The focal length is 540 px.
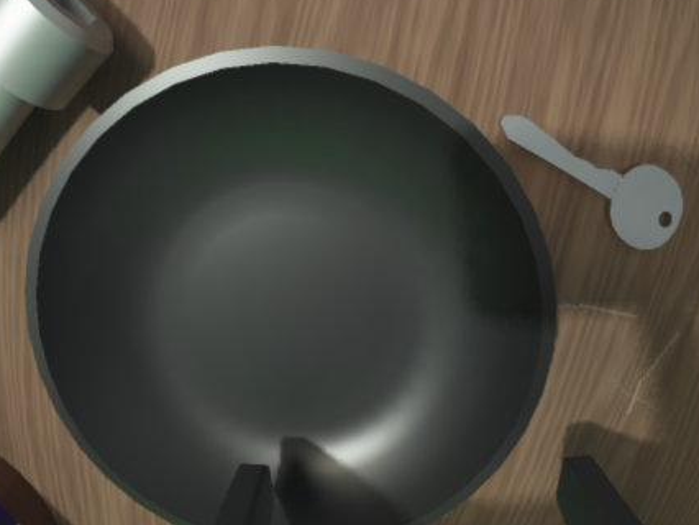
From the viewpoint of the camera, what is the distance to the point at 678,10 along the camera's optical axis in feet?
0.343

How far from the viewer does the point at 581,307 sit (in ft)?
0.403

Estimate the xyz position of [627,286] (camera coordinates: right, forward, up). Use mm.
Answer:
(68, 121, -5)

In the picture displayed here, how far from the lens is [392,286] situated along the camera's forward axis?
0.118 m

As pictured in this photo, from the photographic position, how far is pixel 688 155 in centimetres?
11.3

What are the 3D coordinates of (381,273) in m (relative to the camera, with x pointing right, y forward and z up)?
(0.007, 0.118, -0.002)

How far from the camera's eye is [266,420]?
0.127m

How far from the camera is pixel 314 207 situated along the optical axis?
0.115 meters

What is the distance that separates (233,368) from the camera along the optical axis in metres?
0.124

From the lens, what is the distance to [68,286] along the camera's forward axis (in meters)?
0.108
